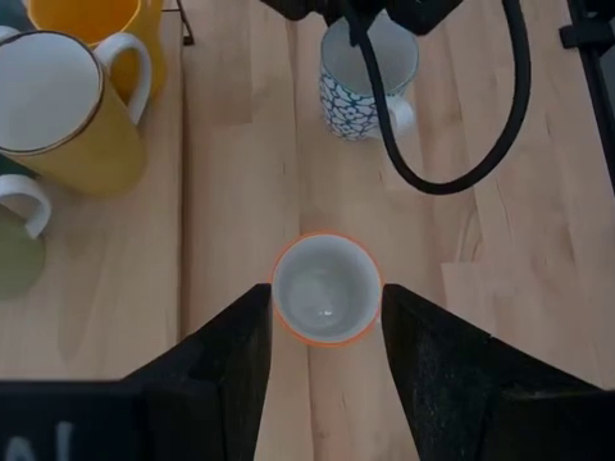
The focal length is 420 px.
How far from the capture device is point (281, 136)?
0.451 meters

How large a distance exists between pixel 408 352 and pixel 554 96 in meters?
0.497

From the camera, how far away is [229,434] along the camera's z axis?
0.206 feet

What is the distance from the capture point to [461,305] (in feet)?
1.352

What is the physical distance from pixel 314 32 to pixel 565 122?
30.1 centimetres

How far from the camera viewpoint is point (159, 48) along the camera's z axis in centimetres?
37.6

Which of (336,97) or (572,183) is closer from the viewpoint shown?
(336,97)

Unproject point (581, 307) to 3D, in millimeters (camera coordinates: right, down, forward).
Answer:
(272, 77, 415)

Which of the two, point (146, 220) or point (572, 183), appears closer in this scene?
point (146, 220)

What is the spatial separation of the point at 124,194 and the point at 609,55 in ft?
1.950

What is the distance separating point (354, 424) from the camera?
0.381 meters

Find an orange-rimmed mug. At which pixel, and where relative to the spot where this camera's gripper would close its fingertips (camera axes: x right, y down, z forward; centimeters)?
(324, 288), offset (0.8, 3.0, 24.7)

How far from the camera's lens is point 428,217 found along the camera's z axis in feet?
1.422

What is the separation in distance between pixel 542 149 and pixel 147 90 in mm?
409

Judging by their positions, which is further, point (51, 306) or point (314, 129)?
point (314, 129)

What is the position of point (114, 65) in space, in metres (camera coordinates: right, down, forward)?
(-0.155, -0.132, 0.329)

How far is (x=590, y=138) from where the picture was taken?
1.519 feet

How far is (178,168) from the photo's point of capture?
0.392 metres
